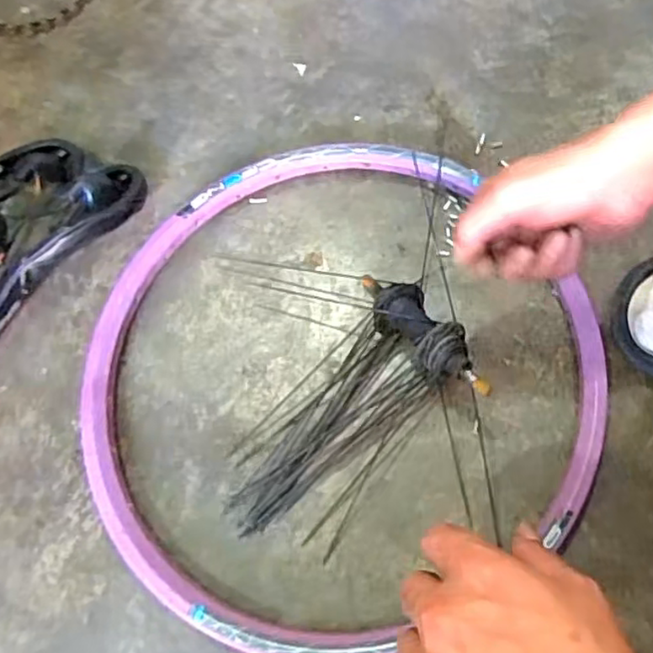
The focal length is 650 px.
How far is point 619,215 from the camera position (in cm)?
37.9

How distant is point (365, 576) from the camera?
1.680 feet

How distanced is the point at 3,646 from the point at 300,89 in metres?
0.523

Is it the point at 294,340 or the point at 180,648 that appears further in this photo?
the point at 294,340

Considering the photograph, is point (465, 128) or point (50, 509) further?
point (465, 128)

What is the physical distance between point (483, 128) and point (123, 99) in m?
0.369

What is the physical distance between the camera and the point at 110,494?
0.527m

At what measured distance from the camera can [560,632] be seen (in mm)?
268

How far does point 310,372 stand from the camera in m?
0.558

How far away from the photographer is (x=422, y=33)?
67.5cm

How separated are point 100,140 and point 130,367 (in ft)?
0.787

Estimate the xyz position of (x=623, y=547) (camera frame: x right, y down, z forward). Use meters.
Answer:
(0.224, 0.164, 0.491)

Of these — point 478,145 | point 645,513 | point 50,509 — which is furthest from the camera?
point 478,145

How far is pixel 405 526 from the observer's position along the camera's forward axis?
0.520 meters

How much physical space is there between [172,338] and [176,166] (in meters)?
0.174

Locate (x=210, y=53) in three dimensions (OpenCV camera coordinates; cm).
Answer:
(-12.3, -29.2, 68.6)

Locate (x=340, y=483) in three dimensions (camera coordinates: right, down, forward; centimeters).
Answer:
(1.3, 12.0, 53.2)

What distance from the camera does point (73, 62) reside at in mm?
685

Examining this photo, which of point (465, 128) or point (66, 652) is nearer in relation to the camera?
point (66, 652)

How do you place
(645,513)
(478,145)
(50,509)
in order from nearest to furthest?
(645,513) → (50,509) → (478,145)

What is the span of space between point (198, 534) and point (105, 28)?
20.52 inches

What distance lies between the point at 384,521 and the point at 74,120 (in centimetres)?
48.7

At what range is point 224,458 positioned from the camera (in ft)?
1.804
